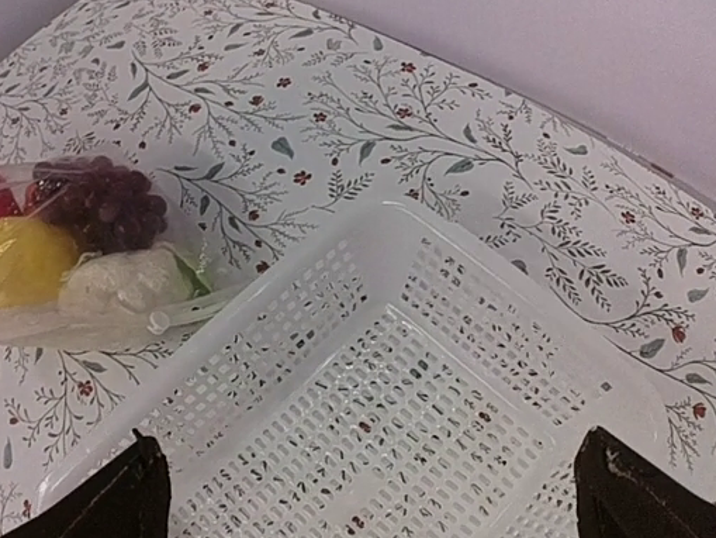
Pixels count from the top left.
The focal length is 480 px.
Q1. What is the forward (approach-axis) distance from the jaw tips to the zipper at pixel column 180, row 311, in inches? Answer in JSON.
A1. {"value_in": 8.5}

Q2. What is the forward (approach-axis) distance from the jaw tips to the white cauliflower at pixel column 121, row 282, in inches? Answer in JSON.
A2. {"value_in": 7.9}

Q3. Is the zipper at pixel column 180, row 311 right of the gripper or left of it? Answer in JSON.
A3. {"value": "left"}

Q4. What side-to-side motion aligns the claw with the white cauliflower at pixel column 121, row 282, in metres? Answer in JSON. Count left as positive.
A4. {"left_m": 0.175}

